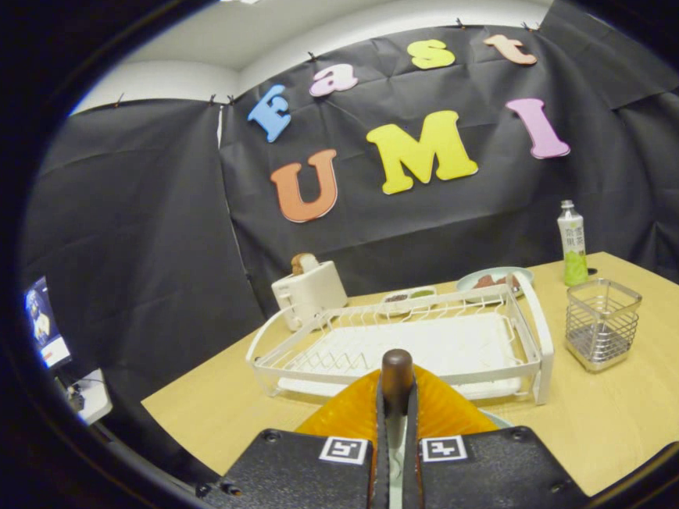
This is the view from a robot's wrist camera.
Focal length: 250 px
depth excess of the toaster at <308, 290> over the bottle at <573, 243> - 27.0 cm
extra depth of the surface at <437, 133> over the white dish rack at <398, 339> - 33.5 cm
distance from camera to the surface at <549, 299> - 37.6 cm
the surface at <545, 420> depth estimate - 12.4 cm
the bottle at <573, 243> ↔ the toaster at <308, 290> distance - 63.5 cm
